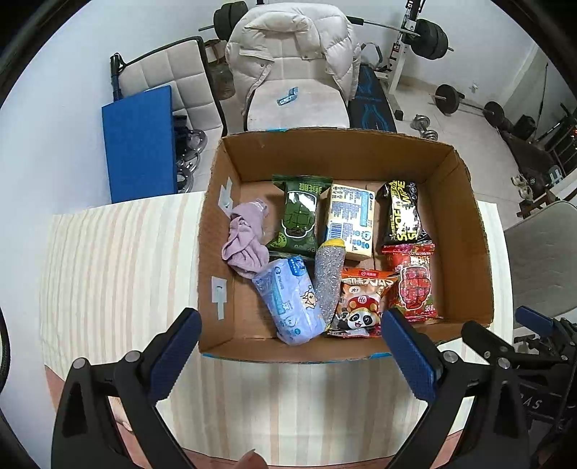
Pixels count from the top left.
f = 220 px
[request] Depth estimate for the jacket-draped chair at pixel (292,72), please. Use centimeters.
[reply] 83.3 centimeters
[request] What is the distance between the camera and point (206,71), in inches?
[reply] 23.0 inches
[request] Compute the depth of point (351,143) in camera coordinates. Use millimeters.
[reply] 244 millimeters
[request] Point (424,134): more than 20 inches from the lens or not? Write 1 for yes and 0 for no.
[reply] 1
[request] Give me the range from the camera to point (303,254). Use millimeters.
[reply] 254 millimeters
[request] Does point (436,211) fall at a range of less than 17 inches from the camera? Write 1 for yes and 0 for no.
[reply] 1
